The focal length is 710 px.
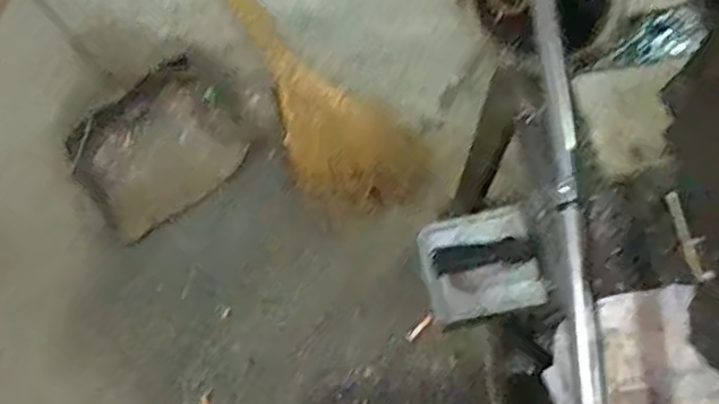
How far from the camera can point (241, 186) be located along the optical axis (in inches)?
54.96

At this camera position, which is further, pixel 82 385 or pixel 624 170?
pixel 82 385

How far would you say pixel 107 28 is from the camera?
149.4 centimetres

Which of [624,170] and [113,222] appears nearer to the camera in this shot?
[624,170]

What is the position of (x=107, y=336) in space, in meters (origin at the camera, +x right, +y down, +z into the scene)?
(-0.469, 0.250, 1.313)

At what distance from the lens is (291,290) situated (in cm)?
133.5

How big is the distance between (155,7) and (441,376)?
106.8cm

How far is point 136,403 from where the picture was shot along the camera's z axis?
4.207 feet

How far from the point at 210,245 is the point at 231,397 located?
286mm

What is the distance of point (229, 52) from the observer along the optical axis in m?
1.495

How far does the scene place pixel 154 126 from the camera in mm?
1444

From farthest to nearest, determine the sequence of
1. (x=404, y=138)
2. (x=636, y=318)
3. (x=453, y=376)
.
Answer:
(x=404, y=138), (x=453, y=376), (x=636, y=318)

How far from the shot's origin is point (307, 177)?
136.6cm

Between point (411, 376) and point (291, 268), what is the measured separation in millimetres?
294

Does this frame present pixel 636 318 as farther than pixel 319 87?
No

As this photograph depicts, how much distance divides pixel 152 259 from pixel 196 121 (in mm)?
303

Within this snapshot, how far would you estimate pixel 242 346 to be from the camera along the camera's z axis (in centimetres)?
131.5

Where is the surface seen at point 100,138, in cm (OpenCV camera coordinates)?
(-52.0, -12.7, 140.6)

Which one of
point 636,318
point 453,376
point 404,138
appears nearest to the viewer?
point 636,318

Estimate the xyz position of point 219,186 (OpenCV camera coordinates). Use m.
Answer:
(-0.278, -0.032, 1.402)

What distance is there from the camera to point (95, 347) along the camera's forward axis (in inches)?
51.47

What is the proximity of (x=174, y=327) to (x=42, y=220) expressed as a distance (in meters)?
0.342

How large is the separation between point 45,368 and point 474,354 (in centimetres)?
77.7
